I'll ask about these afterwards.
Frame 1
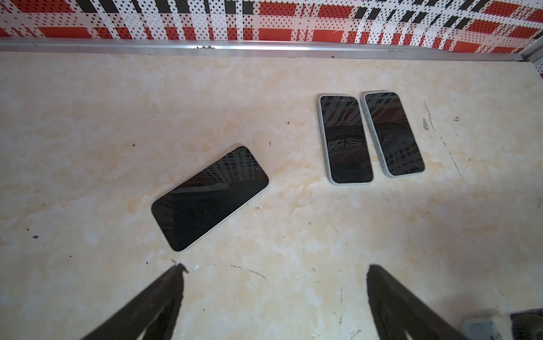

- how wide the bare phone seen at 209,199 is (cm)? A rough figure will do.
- Around 7 centimeters
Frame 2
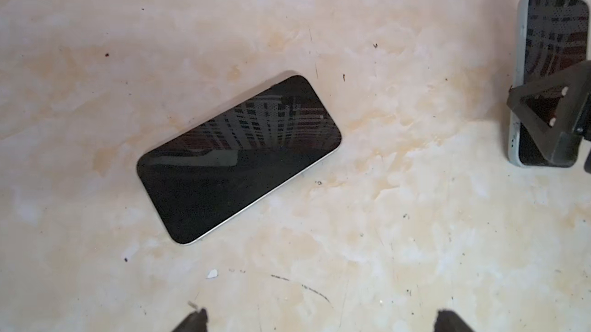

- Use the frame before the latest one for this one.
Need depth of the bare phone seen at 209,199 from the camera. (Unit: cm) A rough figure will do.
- Around 25 centimeters
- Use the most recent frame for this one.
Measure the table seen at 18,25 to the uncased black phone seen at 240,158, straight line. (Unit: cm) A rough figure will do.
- Around 20 centimeters
